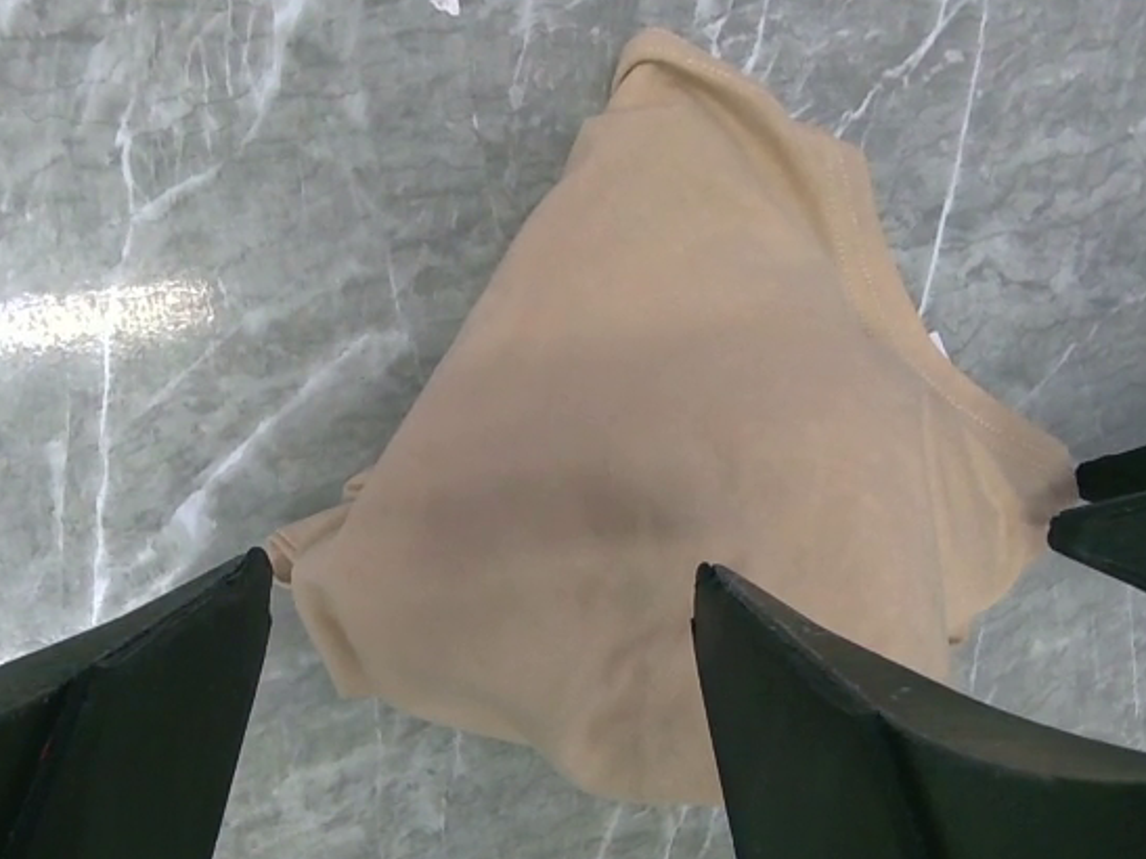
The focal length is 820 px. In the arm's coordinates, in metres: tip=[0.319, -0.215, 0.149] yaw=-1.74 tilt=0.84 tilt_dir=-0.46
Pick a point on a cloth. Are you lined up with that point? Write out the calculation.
Cloth: pixel (694, 371)
Going straight down, the gripper lands at: (394, 515)
Error right in the image ≈ 0.093 m
Error up in the image ≈ 0.043 m
Image right, in the arm's axes = (cos(yaw), sin(yaw)) = (cos(-1.74), sin(-1.74)) = (-0.168, -0.986)
Image up, in the arm's axes = (-sin(yaw), cos(yaw)) = (0.986, -0.168)
Move = error right · image right + error up · image up = 0.093 · (-0.168, -0.986) + 0.043 · (0.986, -0.168) = (0.027, -0.099) m
New position = tip + move = (0.319, -0.215) + (0.027, -0.099) = (0.346, -0.314) m
Length of the move = √(0.027² + (-0.099)²) = 0.103 m
Lined up (within 0.02 m)? 0.103 ≥ 0.02, so no
